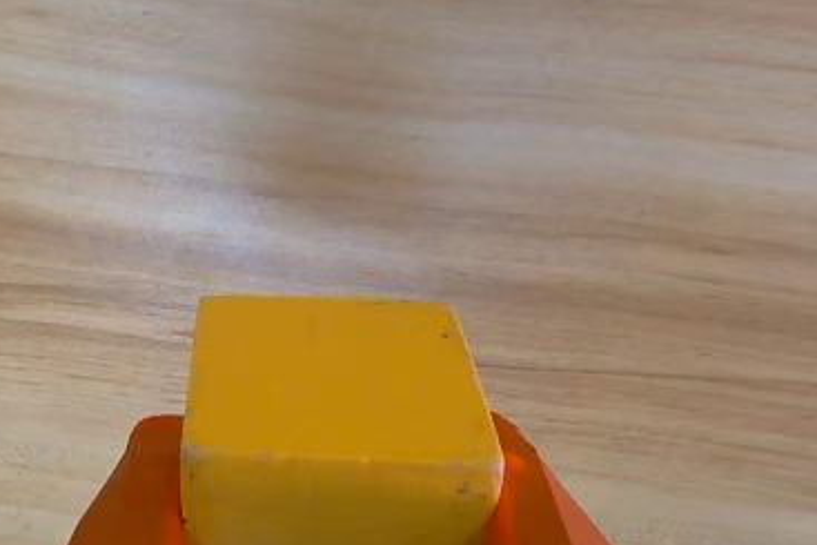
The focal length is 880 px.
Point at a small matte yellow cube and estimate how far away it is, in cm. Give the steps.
Location: (341, 457)
Edge pixels: (183, 474), (501, 474)
Size in pixels = 501 - 183 = 318 px
Actual size ≈ 4.4 cm
Distance from the camera = focal length * actual size / size in pixels = 880 * 4.4 / 318 = 12.2 cm
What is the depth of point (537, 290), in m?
0.231
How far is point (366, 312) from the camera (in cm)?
14.6
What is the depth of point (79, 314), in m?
0.239
